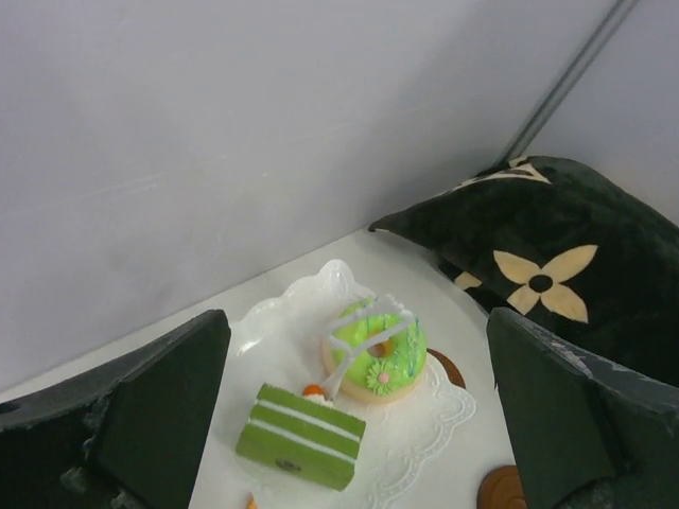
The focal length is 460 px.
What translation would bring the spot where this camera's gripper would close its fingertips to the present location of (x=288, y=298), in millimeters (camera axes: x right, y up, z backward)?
(-41, -11, -170)

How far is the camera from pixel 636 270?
21.91 inches

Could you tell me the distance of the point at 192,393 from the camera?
0.117m

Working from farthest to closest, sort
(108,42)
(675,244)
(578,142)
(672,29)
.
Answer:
(578,142)
(672,29)
(675,244)
(108,42)

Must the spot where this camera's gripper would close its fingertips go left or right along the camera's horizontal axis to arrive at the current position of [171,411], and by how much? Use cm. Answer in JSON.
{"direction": "left", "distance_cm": 4.3}

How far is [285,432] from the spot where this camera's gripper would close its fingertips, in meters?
0.132

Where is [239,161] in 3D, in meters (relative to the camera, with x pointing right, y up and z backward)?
(-0.093, 0.087, -0.435)

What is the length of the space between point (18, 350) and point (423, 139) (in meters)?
0.527

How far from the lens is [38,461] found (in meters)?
0.062

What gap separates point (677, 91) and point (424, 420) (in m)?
0.677

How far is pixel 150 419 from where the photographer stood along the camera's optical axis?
94 mm

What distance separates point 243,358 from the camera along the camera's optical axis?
27.6cm

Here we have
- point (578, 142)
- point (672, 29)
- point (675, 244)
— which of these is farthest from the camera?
point (578, 142)

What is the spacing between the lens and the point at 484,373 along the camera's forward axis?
64.1 cm

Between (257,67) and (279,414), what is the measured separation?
26.0 centimetres

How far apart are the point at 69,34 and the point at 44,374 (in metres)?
0.372

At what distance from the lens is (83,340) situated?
493 mm

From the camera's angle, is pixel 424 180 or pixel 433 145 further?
pixel 424 180

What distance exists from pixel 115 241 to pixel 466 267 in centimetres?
45.2

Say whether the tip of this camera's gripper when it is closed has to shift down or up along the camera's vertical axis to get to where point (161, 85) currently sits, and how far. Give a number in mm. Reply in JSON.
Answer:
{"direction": "up", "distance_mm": 136}

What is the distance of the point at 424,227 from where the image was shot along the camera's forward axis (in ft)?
2.132

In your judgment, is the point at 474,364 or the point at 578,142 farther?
the point at 578,142

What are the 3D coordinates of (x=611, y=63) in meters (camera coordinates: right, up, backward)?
(0.439, 0.309, -0.713)

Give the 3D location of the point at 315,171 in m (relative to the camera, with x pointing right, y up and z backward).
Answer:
(-0.027, 0.096, -0.530)

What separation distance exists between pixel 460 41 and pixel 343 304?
36.1 centimetres

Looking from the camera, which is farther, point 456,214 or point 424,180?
point 424,180

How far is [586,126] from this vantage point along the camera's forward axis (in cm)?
78.1
